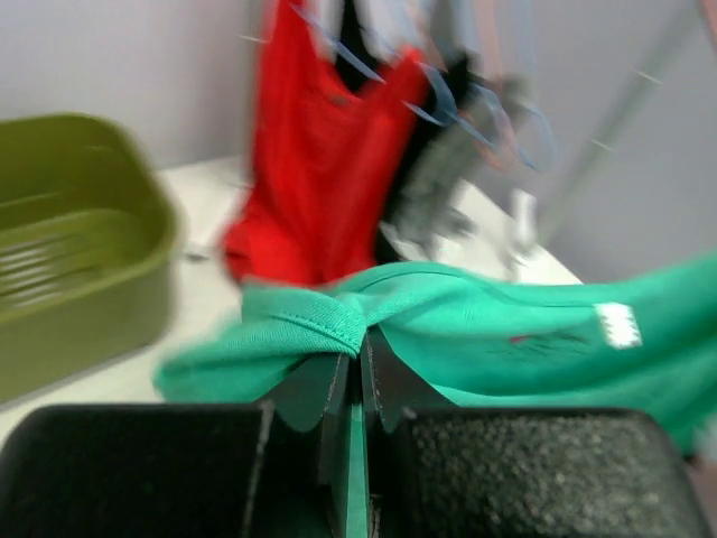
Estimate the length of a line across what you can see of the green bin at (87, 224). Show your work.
Physical size ≈ 29.8 cm
Opposite edges: (88, 117), (88, 367)
Size in pixels = 367 - 117 = 250 px
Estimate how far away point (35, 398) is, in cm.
47.3
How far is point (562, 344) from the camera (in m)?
0.190
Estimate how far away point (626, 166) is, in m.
0.725
